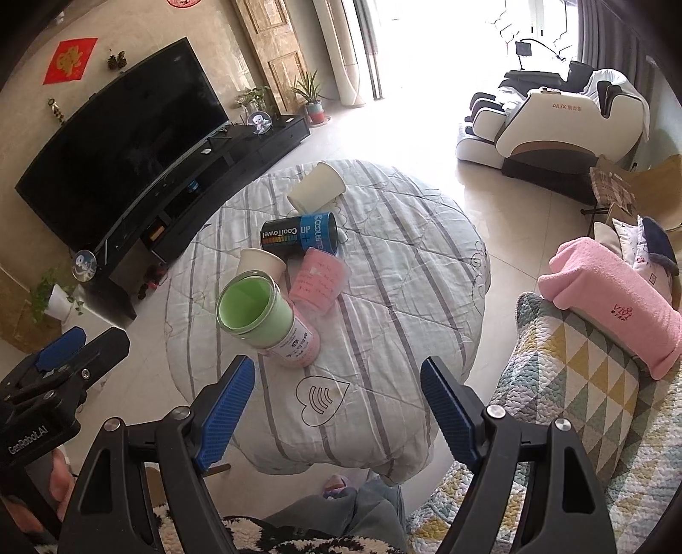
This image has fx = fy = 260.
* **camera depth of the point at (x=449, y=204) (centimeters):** 40.7
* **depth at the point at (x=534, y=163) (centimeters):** 112.7
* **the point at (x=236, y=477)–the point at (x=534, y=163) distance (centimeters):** 229.0
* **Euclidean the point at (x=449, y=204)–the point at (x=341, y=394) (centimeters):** 35.0
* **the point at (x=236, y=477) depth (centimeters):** 84.4
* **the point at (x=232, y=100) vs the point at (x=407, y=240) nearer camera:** point at (x=407, y=240)
